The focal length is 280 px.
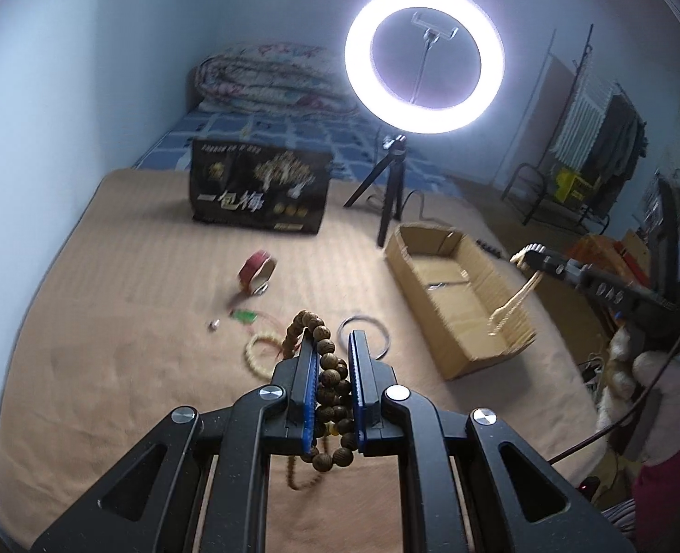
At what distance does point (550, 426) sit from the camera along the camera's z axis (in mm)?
315

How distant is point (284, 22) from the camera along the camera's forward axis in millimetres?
997

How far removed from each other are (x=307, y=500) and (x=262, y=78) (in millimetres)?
1248

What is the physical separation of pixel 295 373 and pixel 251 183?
1.342 ft

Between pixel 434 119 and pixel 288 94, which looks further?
pixel 288 94

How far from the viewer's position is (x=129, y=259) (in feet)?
1.149

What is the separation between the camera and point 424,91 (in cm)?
37.8

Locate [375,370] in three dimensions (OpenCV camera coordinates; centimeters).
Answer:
(1.3, 3.3, 9.7)

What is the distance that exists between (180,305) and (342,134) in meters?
0.930

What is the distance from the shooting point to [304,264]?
446 millimetres

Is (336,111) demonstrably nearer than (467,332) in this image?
No

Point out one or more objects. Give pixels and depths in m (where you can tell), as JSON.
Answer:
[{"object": "brown wooden bead bracelet", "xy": [329, 376]}, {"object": "metal ring", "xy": [387, 337]}, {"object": "pale strand", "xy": [516, 298]}, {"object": "box", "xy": [479, 270], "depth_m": 0.483}]

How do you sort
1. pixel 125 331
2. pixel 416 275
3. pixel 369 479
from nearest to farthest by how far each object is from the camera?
pixel 369 479
pixel 125 331
pixel 416 275

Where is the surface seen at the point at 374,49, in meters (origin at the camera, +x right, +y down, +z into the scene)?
(0.056, -0.345, 0.330)

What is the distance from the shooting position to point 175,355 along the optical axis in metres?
0.284

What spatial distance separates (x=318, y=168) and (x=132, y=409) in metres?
0.428

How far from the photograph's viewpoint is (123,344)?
0.873ft

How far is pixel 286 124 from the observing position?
38.23 inches
